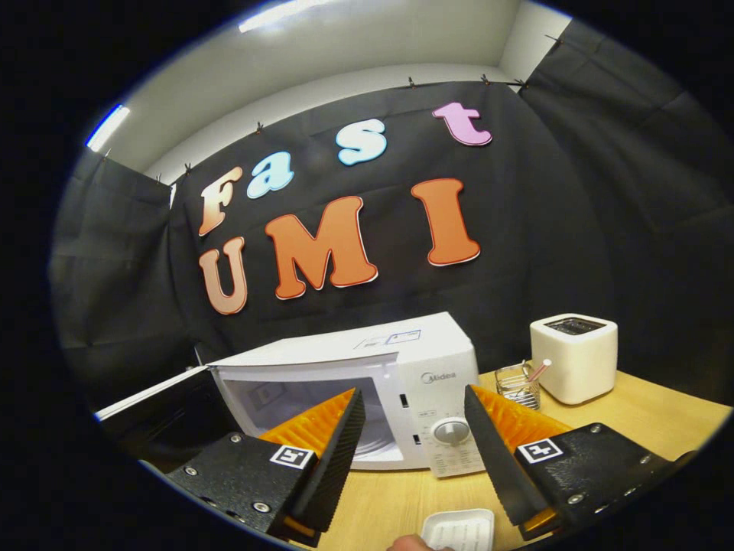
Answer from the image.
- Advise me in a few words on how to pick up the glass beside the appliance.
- Grip gently around its sides.
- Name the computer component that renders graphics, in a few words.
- The graphics card (GPU)
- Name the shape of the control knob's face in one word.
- Round
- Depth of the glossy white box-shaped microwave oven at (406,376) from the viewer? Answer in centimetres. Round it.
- approx. 22 cm
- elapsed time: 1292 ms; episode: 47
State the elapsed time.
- 1292 ms
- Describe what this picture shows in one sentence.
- A two-fingered gripper faces an open white microwave on a wooden table, with colourful letters spelling "Fast UMI" on a black curtain behind it.
